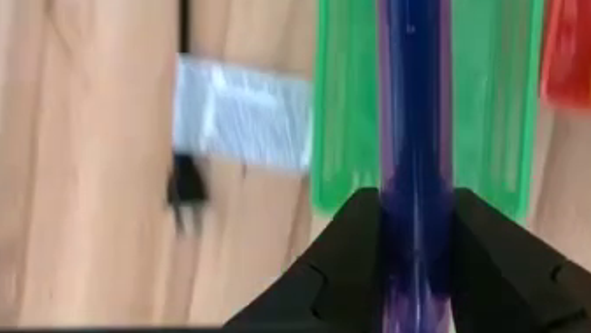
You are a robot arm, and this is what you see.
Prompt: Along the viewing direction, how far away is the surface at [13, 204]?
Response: It's roughly 396 mm from the lens.

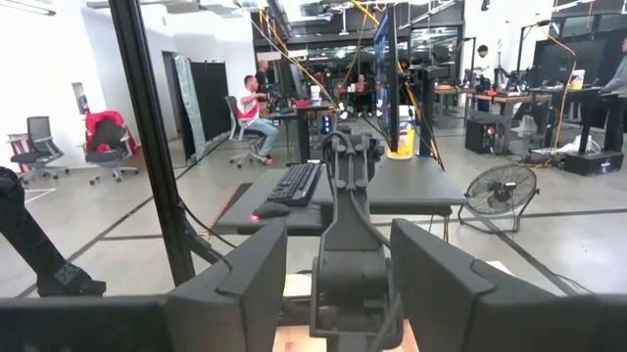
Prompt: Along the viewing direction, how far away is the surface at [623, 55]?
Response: It's roughly 3637 mm from the lens.

